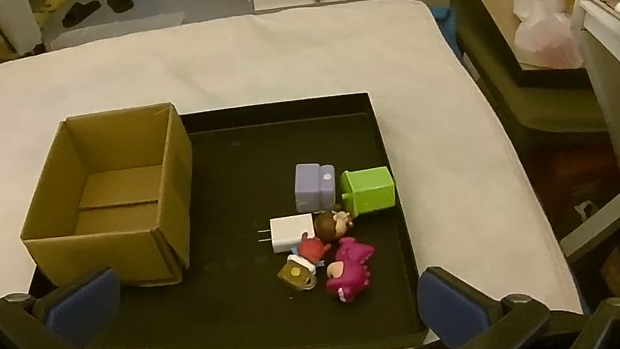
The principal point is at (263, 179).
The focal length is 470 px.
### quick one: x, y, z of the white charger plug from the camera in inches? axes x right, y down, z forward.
(1.0, 3.2, 19.0)

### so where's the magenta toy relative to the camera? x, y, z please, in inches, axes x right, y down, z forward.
(3.1, 4.1, 17.0)

